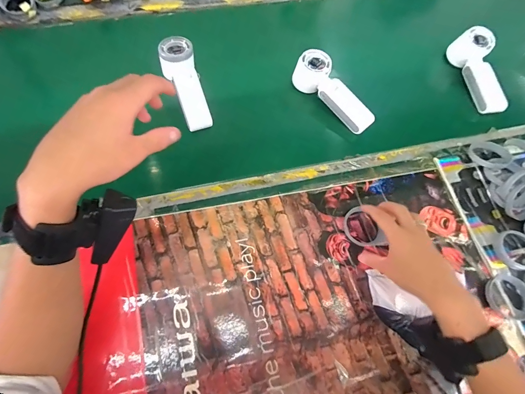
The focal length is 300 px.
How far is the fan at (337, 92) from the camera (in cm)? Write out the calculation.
Endpoints: (299, 57), (369, 127)
True span ≈ 17.3 cm
Span in pixels = √((369 - 299)² + (127 - 57)²) = 99 px
Depth = focal length × true span / span in pixels = 300 × 17.3 / 99 = 52.4 cm
